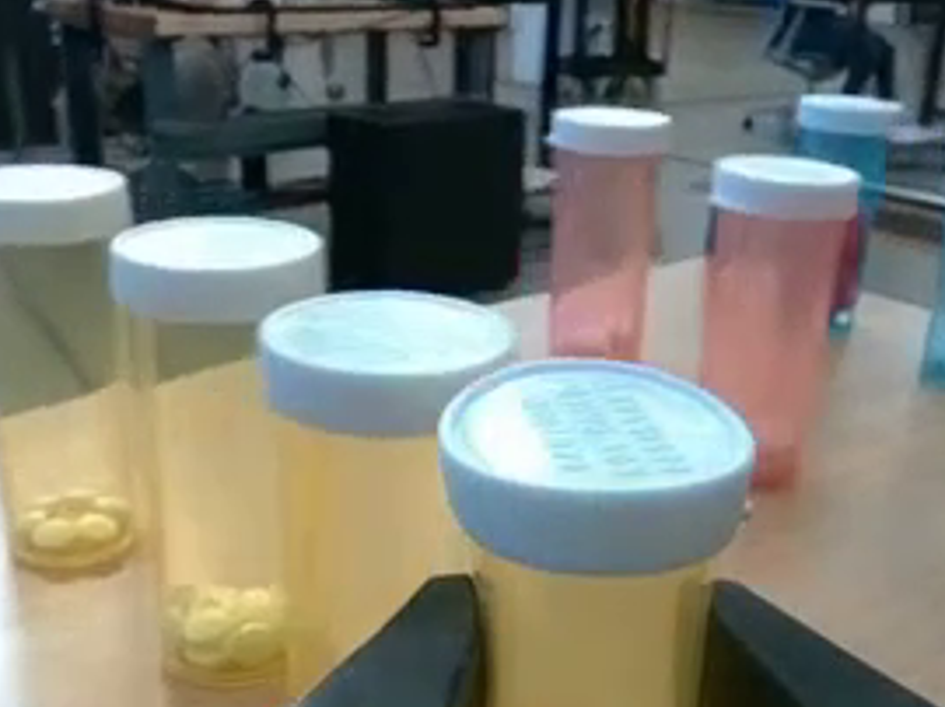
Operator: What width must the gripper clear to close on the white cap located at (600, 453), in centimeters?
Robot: 2.4 cm.
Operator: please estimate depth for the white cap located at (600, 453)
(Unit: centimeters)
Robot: 8.9 cm.
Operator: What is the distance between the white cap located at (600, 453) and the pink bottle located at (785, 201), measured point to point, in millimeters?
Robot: 127 mm.
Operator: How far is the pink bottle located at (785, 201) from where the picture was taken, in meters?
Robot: 0.200 m.
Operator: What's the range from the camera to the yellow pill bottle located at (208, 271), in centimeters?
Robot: 13.3 cm.
